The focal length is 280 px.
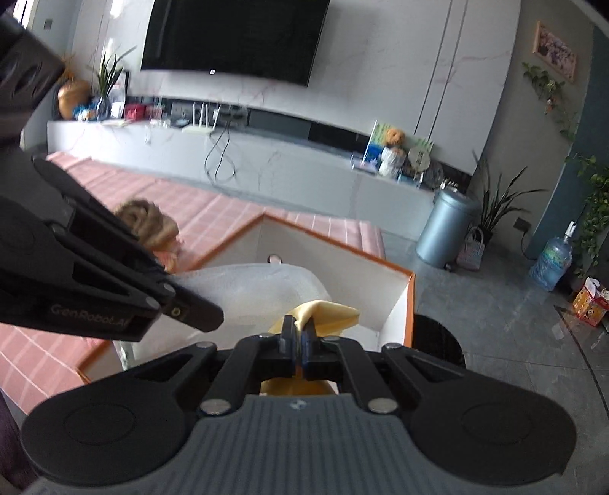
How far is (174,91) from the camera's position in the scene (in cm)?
163.7

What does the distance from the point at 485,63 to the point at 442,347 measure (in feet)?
5.678

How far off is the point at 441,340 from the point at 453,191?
1024 mm

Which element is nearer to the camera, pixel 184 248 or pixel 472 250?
pixel 184 248

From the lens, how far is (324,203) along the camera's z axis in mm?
1635

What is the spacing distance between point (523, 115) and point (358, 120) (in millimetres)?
1193

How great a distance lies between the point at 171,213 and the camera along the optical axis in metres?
0.543

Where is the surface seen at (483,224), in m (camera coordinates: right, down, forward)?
(1.177, -0.206, 1.549)

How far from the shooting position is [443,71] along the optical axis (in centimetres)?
129.9

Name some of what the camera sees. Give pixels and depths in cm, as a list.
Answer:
- wall television (232, 34): 129.8 cm

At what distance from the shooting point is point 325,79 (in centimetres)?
147.9

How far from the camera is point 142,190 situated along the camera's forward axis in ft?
1.975

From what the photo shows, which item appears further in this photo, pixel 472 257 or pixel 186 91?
pixel 186 91

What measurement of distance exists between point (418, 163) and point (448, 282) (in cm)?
72.8

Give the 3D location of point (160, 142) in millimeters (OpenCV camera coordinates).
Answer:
(-897, -733, 1579)

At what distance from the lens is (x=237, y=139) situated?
60.49 inches

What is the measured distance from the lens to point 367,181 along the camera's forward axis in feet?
4.997
